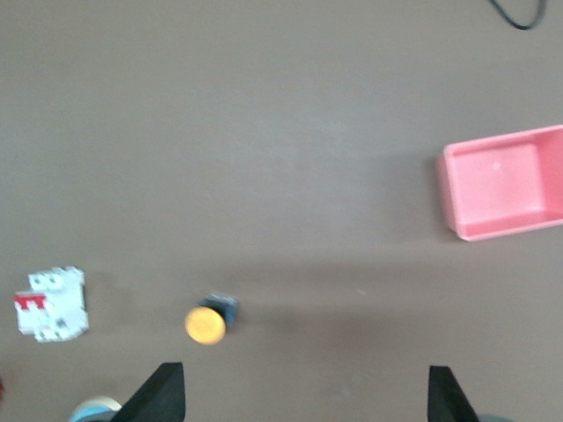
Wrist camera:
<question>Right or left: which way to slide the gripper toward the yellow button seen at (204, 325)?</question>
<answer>left</answer>
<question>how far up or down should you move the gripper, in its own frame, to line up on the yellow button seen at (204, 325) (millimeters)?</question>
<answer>down by 85 mm</answer>
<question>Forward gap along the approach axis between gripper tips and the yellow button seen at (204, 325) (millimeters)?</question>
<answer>roughly 286 mm</answer>
